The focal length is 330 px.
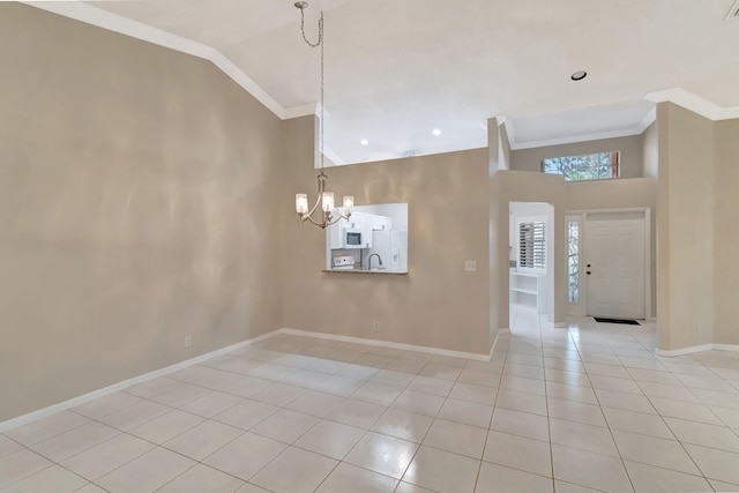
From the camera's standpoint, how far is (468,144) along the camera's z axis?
6.39 metres

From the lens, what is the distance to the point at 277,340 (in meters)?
5.14

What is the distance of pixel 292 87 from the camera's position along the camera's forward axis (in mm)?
4852

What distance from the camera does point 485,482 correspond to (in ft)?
6.77

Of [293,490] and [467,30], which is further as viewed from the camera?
[467,30]

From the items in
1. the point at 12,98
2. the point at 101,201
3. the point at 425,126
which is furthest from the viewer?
the point at 425,126

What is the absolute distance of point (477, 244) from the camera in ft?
13.9

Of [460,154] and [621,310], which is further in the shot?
[621,310]

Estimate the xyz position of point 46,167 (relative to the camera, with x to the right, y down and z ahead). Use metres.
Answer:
(-2.83, -0.69, 2.87)

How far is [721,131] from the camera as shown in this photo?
465 centimetres

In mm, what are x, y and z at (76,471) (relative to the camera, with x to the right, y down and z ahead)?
(-1949, 1499, 2180)

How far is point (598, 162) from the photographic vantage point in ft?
23.9

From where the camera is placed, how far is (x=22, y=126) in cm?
273

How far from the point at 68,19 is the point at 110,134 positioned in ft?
3.32

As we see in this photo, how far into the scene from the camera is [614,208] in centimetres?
648

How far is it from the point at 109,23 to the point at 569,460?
554 cm

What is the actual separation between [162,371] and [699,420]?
5.28 meters

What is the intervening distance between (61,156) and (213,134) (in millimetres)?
1704

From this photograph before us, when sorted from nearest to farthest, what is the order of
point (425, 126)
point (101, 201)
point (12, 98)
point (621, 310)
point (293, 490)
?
point (293, 490), point (12, 98), point (101, 201), point (425, 126), point (621, 310)

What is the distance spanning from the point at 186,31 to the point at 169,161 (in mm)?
1494

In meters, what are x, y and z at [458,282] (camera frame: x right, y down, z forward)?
(1.19, 0.47, 4.34)

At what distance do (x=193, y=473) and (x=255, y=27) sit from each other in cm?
434

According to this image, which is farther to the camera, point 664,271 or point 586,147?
point 586,147
